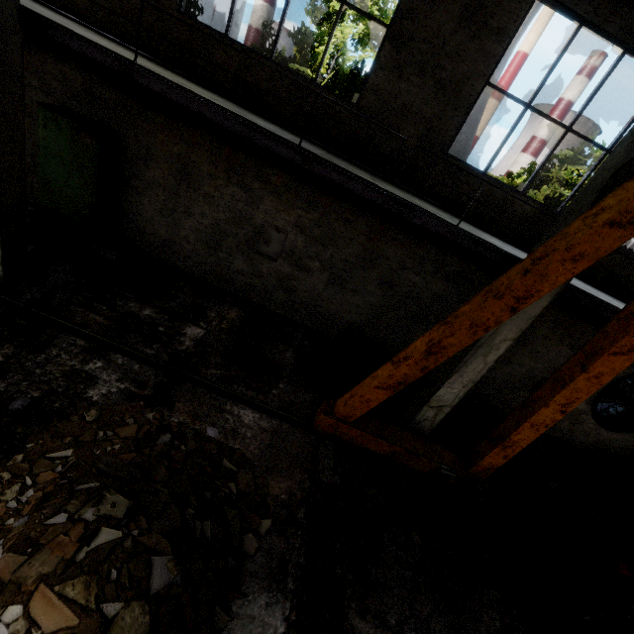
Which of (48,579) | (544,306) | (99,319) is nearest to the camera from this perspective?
(48,579)

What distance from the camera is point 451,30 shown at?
5.55m

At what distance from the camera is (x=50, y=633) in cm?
233

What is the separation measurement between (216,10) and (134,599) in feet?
360

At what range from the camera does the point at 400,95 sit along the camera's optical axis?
6.06 metres

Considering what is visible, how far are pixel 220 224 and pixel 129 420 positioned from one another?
486 centimetres

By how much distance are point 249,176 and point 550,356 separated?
8.71 meters

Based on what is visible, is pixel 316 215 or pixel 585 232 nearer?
pixel 585 232

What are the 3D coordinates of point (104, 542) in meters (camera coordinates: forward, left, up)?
(2.85, 1.91, -2.03)

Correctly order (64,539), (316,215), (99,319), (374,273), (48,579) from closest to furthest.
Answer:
(48,579), (64,539), (99,319), (316,215), (374,273)

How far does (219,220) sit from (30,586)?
6.75m

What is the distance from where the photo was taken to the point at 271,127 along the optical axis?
204 inches

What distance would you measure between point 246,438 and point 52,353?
10.6 feet

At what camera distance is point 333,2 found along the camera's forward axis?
1200 centimetres

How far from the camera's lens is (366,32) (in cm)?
1162

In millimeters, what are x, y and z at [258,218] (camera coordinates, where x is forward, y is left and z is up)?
(7457, 1387, 2319)

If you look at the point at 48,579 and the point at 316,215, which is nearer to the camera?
the point at 48,579

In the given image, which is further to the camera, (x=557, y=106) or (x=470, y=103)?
(x=557, y=106)

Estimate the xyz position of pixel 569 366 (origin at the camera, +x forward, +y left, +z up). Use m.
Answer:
(4.05, -3.22, -0.63)

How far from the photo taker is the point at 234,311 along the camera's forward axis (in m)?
7.77

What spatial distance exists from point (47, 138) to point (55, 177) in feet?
2.54

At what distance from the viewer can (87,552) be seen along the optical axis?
2.75m

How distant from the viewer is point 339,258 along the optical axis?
767 cm
